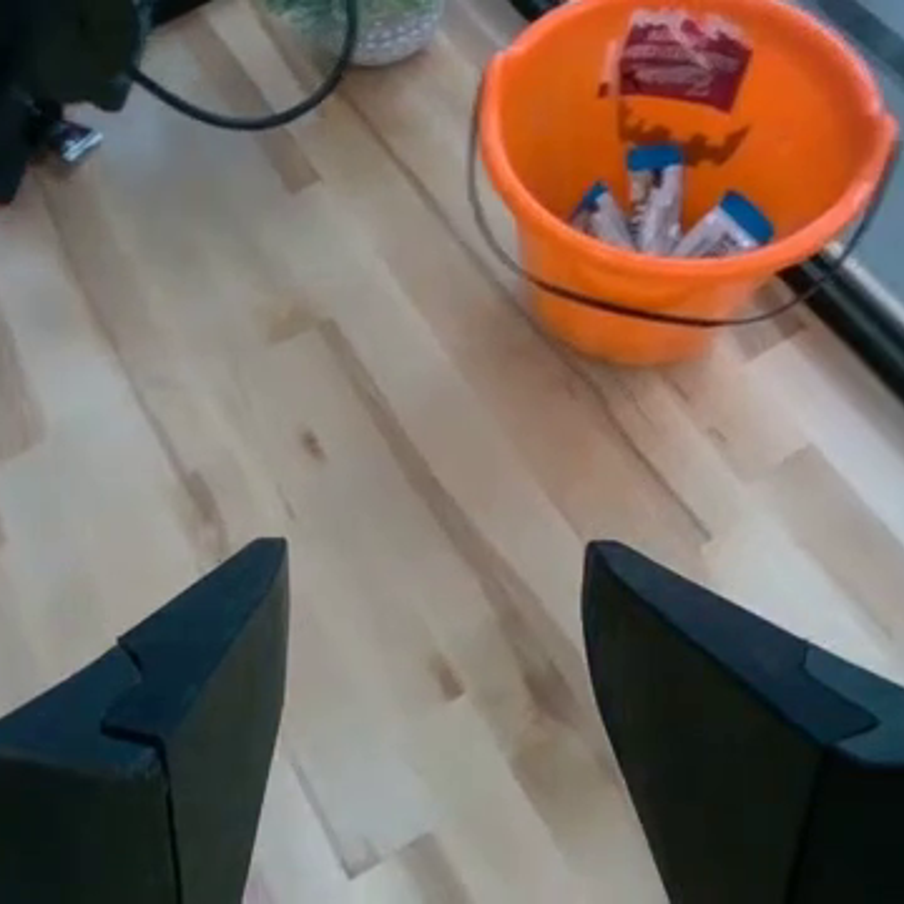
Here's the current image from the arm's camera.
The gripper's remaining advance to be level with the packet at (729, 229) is 0.335 m.
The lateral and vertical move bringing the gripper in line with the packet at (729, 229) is 0.169 m right and 0.013 m up.
